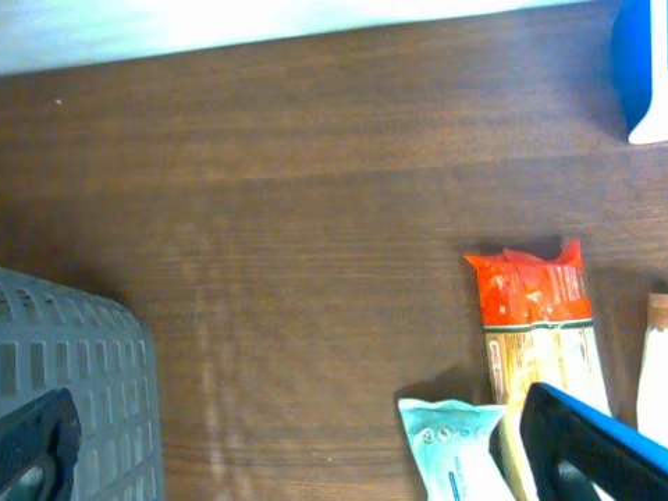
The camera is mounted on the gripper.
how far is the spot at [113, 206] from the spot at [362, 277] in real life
27.1 cm
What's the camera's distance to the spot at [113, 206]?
46.1 cm
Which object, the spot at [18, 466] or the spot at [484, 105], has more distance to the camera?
The spot at [484, 105]
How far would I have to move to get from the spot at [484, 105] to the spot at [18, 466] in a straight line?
44.7 cm
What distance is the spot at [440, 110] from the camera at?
43.9 cm
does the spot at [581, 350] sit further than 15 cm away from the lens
Yes
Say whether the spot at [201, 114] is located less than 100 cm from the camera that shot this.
Yes
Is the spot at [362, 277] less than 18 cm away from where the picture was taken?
No
